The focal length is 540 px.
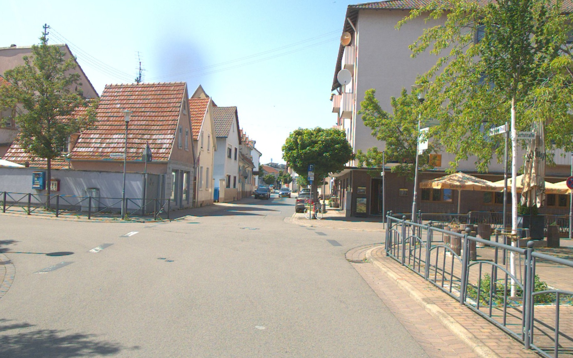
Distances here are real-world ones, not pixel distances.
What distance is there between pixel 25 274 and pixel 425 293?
7.28 m

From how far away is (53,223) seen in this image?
68.9 feet

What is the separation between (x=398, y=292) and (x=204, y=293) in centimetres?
312

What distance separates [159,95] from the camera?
33.8m

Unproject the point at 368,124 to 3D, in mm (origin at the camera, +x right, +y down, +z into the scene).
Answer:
(4124, -2614, 27243)

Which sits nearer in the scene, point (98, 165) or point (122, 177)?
point (122, 177)

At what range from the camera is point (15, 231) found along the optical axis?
1765 cm

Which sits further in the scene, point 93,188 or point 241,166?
point 241,166

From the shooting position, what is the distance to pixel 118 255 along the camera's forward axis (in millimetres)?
12667

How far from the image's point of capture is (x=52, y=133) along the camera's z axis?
2499cm

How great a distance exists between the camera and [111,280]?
938 centimetres

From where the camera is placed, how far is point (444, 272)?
10.1 m

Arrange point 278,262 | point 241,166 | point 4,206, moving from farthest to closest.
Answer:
1. point 241,166
2. point 4,206
3. point 278,262

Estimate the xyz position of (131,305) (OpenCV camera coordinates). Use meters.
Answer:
(-2.14, 1.67, 7.46)

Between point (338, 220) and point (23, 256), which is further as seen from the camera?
point (338, 220)

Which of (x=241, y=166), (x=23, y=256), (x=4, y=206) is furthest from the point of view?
(x=241, y=166)

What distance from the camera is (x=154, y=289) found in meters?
8.42

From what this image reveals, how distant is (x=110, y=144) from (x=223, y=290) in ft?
84.5

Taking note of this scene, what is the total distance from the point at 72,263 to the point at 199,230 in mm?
7096

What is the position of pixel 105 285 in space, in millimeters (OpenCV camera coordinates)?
(-3051, 1706, 9048)

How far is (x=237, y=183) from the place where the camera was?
193 feet

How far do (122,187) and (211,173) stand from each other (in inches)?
668

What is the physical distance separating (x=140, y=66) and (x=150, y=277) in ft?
93.3
